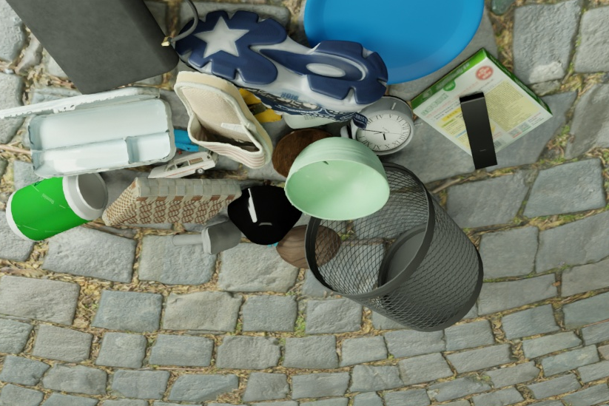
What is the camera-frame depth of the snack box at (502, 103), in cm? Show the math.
Edge pixels: (411, 102), (552, 116)
Actual size across the line of sight ≈ 20.6 cm
Size in the image = √((552 - 411)² + (116 - 102)²) = 142 px
Focal length ≈ 680 px
Distance from the camera = focal length · actual size / size in the image = 680 · 20.6 / 142 = 98.6 cm
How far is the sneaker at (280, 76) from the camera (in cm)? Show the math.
Edge pixels: (183, 37), (382, 96)
Actual size across the line of sight ≈ 26.8 cm
Size in the image = √((382 - 183)² + (96 - 37)²) = 208 px
Distance from the camera = focal length · actual size / size in the image = 680 · 26.8 / 208 = 87.6 cm
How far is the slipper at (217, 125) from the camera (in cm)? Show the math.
Edge pixels: (178, 73), (270, 161)
Actual size across the line of sight ≈ 17.0 cm
Size in the image = √((270 - 178)² + (161 - 73)²) = 127 px
Distance from the camera = focal length · actual size / size in the image = 680 · 17.0 / 127 = 91.0 cm
